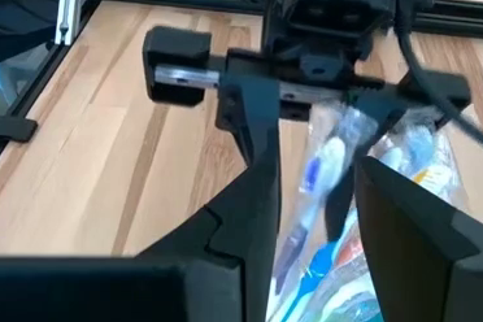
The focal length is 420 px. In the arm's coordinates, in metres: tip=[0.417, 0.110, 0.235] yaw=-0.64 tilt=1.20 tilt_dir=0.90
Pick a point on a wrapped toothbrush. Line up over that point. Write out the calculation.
Wrapped toothbrush: at (314, 188)
Where the gripper would land: below the picture
Error right in the picture ≈ 0.014 m
Error up in the picture ≈ 0.053 m
Picture right, in the arm's axes = (cos(yaw), sin(yaw)) = (cos(-0.64), sin(-0.64)) = (0.802, -0.597)
Picture up, in the arm's axes = (-sin(yaw), cos(yaw)) = (0.597, 0.802)
Move = error right × picture right + error up × picture up = 0.014 × (0.802, -0.597) + 0.053 × (0.597, 0.802) = (0.043, 0.034) m
Target = tip + move = (0.417, 0.110) + (0.043, 0.034) = (0.460, 0.144) m
Length of the move = √(0.043² + 0.034²) = 0.055 m
Lined up to begin with (within 0.02 m)? 0.055 ≥ 0.02, so no
